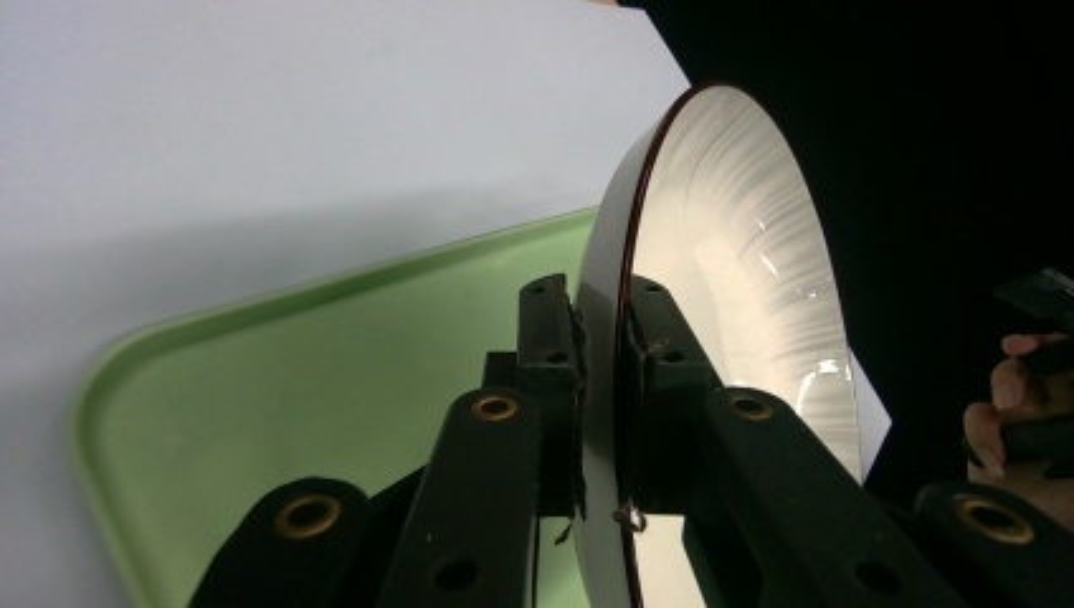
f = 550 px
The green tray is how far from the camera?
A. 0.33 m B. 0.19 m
B
